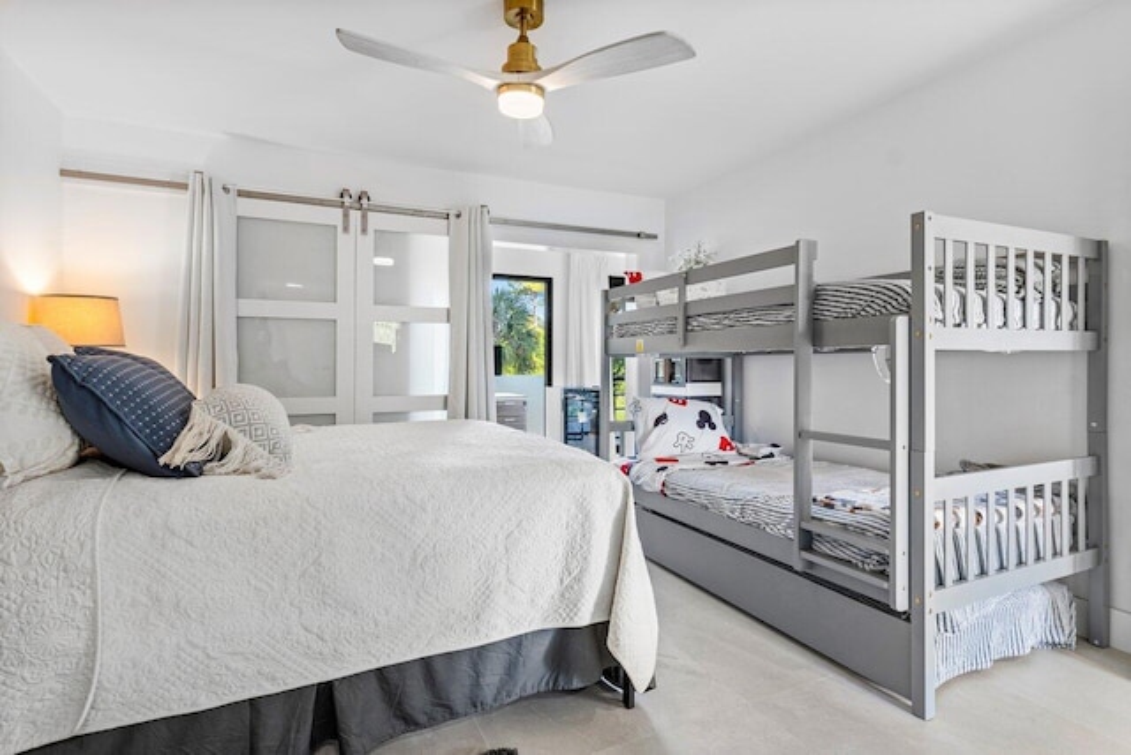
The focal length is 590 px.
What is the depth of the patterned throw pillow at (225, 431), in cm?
160.3
